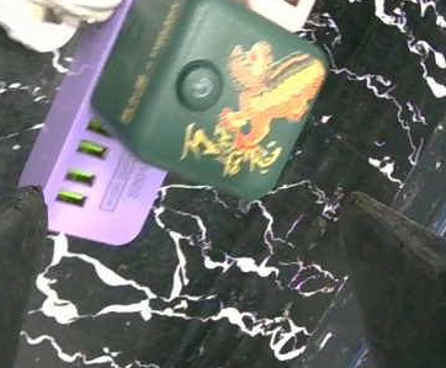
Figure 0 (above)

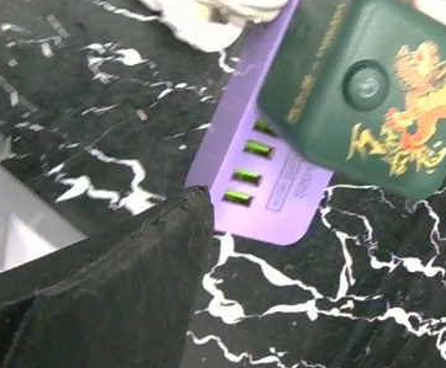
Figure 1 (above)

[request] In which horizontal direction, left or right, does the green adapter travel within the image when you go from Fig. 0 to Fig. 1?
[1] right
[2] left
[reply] 1
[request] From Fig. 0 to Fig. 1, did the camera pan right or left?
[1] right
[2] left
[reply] 2
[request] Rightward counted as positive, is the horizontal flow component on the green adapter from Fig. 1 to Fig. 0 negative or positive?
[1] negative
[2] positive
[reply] 1
